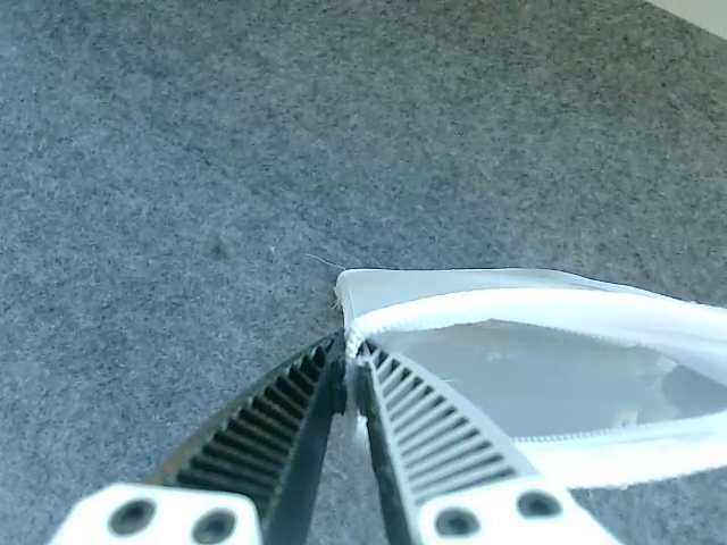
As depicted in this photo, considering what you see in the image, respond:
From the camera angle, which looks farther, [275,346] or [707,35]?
[707,35]

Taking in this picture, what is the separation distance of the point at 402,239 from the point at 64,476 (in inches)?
9.32

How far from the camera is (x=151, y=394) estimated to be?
11.52 inches

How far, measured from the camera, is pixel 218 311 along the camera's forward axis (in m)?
0.309

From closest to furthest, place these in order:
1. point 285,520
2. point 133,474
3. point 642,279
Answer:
point 285,520
point 133,474
point 642,279

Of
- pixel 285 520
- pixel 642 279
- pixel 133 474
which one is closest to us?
pixel 285 520

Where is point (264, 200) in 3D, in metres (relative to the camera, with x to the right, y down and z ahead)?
(-0.064, -0.056, 0.332)

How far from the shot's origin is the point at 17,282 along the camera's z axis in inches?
12.08

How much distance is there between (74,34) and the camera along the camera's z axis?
362mm

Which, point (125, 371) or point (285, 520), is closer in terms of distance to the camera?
point (285, 520)

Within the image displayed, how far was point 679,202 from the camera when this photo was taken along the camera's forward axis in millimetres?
353

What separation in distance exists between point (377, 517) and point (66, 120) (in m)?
0.318

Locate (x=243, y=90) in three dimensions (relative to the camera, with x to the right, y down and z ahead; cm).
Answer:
(-8.2, -13.7, 35.7)

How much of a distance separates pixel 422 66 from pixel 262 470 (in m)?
0.348

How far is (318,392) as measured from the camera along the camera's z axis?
0.117m

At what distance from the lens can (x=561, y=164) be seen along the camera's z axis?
1.168ft

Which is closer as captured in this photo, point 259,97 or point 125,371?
point 125,371

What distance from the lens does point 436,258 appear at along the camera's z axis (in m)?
0.329

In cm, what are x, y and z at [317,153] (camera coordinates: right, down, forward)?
(-3.0, -9.0, 34.6)

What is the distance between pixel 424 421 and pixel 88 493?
251mm

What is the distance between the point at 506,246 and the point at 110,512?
0.297 metres

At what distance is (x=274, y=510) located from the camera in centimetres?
8.1

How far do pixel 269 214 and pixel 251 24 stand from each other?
15.2 cm
